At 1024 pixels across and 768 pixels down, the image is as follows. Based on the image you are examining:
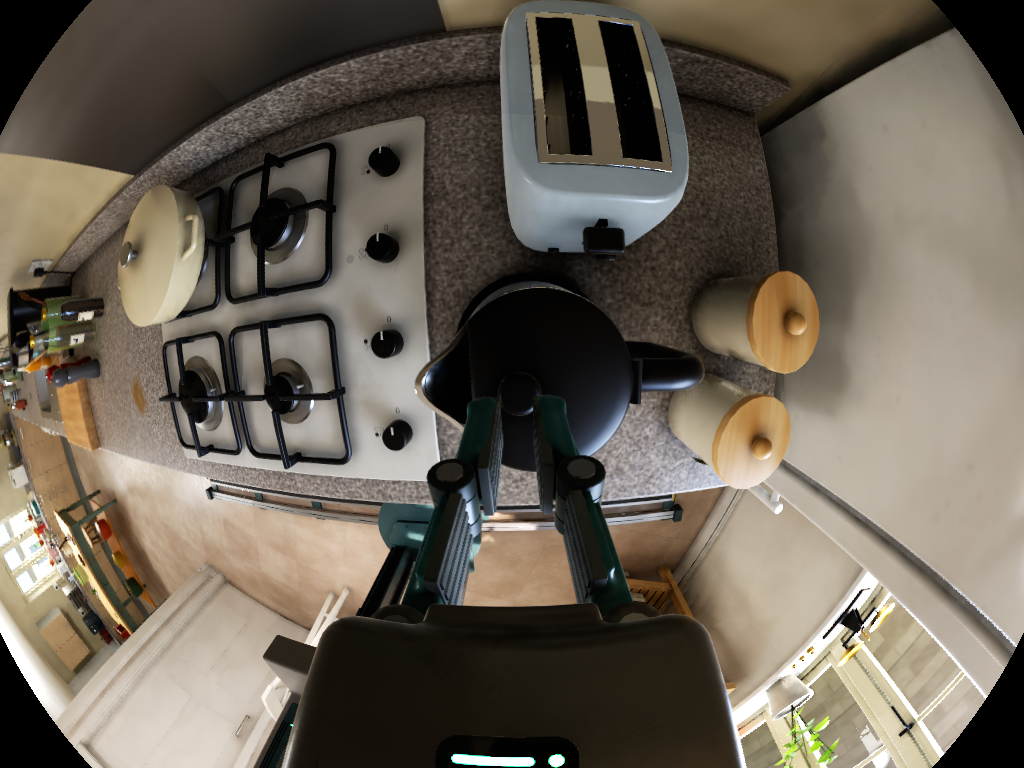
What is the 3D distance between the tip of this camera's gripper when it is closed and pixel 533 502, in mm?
363

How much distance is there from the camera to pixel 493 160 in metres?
0.370

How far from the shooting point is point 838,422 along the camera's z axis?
0.312 meters

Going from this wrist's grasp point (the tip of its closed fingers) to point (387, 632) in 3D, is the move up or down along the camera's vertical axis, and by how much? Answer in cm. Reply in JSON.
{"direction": "down", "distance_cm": 1.9}

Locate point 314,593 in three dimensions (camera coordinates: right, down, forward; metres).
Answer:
(-1.301, 1.380, 1.704)

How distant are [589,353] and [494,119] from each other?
1.219 feet

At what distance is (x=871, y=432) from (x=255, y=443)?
894 millimetres

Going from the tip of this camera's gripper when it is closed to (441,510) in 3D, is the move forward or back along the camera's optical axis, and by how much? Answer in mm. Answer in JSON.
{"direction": "back", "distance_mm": 47}

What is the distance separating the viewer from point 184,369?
40.0 cm

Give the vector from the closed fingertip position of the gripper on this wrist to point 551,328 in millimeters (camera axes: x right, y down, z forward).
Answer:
(21, -55, 61)

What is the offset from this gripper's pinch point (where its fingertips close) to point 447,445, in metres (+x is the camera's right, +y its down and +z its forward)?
(-0.089, 0.060, 0.316)

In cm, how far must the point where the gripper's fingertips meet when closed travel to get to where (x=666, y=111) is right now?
27.8

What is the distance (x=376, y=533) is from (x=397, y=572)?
52.0cm

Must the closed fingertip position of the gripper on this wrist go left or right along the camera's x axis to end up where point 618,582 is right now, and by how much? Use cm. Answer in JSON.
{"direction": "right", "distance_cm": 2.4}

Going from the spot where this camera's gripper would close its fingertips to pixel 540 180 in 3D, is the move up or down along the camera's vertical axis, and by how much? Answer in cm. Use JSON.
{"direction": "up", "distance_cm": 16.7}

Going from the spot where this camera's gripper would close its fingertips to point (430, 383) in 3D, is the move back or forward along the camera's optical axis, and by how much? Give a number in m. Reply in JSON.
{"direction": "forward", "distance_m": 0.090}

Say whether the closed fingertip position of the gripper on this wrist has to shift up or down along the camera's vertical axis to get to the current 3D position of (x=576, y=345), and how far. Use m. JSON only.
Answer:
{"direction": "up", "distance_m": 0.045}

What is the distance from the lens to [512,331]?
0.646 feet

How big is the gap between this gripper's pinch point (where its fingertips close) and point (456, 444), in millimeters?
330

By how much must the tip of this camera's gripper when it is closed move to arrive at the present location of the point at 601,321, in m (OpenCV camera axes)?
(0.051, -0.060, 0.062)
